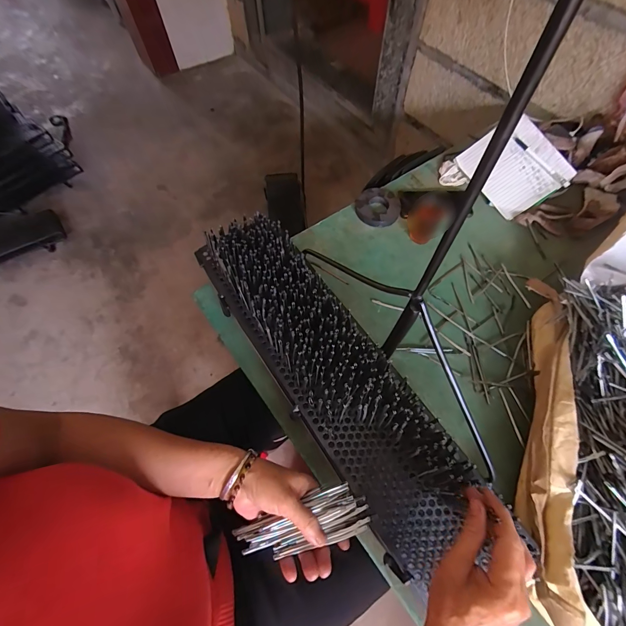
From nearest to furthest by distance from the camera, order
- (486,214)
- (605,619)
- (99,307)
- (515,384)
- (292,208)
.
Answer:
(605,619), (515,384), (486,214), (99,307), (292,208)

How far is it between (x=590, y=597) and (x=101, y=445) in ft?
2.001

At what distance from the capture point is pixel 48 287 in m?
1.366

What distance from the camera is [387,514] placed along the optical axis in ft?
1.177

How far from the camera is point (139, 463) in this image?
1.127 feet

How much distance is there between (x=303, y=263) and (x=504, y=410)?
0.403 metres

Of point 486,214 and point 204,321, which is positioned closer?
point 486,214

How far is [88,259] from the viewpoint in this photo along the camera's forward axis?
1468 mm

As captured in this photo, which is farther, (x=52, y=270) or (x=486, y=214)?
(x=52, y=270)

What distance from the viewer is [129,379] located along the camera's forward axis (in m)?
1.118

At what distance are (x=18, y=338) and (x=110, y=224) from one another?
615 mm

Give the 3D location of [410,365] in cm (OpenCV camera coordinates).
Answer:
(17.1, 9.0, 52.6)

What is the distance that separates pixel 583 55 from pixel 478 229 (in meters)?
0.555

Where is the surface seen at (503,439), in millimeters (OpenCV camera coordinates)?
(301, 199, 466)

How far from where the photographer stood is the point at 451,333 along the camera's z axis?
0.550 metres

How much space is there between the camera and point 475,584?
0.245m

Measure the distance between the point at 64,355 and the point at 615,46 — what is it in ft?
6.139

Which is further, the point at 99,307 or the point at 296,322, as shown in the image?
the point at 99,307

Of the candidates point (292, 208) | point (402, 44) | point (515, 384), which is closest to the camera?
point (515, 384)

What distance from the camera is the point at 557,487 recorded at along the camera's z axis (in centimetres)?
38.6

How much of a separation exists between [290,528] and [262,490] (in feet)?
0.177

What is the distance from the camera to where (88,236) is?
4.989 ft

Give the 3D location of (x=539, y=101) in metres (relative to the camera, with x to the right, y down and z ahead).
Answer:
(0.643, -0.596, 0.848)
